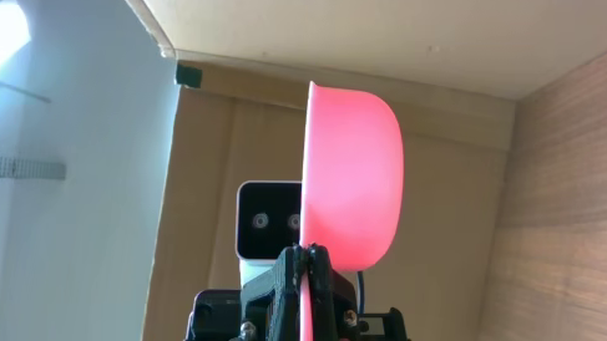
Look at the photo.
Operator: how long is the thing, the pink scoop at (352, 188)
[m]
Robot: Roughly 0.068 metres.
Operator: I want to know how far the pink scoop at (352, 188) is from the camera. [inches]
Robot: That's 5.4 inches.
